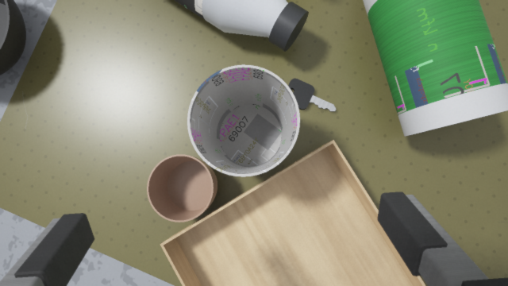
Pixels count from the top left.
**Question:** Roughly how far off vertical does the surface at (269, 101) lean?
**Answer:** 4°

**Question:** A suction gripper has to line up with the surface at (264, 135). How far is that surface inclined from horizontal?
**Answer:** 0°

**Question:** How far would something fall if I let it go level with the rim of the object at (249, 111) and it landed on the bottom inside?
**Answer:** 7 cm

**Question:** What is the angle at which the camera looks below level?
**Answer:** 84°

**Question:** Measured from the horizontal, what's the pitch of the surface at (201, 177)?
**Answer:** 0°

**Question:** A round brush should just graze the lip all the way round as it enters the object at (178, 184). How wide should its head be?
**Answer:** 4 cm

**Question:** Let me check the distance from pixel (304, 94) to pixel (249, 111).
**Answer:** 4 cm

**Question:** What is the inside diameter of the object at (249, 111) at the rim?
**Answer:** 6 cm

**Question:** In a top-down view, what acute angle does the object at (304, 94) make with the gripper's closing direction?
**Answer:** 29°

